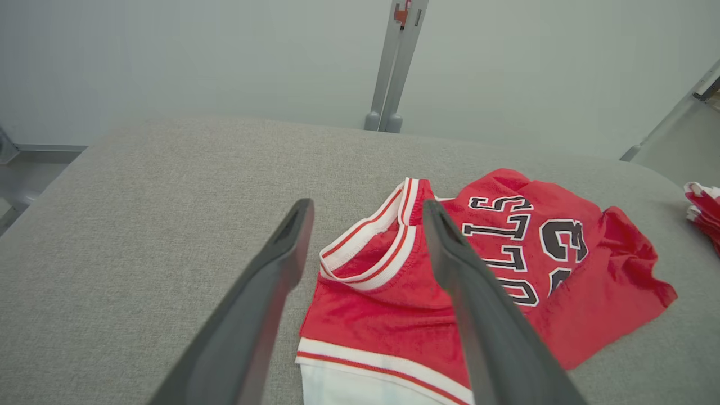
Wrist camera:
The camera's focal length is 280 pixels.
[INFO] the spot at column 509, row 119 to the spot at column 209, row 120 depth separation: 41 centimetres
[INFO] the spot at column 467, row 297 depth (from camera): 7 centimetres
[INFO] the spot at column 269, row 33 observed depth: 61 centimetres
